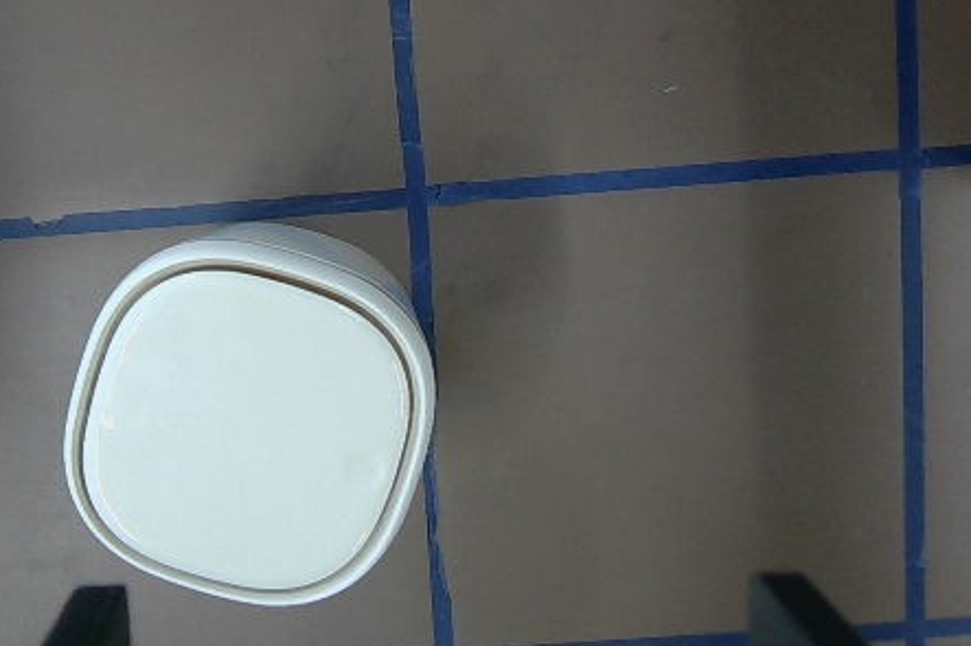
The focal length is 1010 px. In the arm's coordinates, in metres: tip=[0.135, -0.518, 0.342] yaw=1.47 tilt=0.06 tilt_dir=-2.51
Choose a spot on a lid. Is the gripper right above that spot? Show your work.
Lid: at (248, 408)
Going straight down, the gripper lands at: (416, 367)
Offset right in the image: about -0.061 m
Offset up in the image: about -0.013 m
Image right, in the arm's axes = (cos(yaw), sin(yaw)) = (cos(1.47), sin(1.47)) = (0.101, 0.995)
Image up, in the arm's axes = (-sin(yaw), cos(yaw)) = (-0.995, 0.101)
Move = offset right * image right + offset up * image up = -0.061 * (0.101, 0.995) + (-0.013) * (-0.995, 0.101) = (0.007, -0.062) m
Goal = tip + move = (0.135, -0.518) + (0.007, -0.062) = (0.142, -0.580) m
Length of the move = sqrt(0.007^2 + (-0.062)^2) = 0.062 m
Lined up (within 0.02 m)? 0.062 >= 0.02, so no
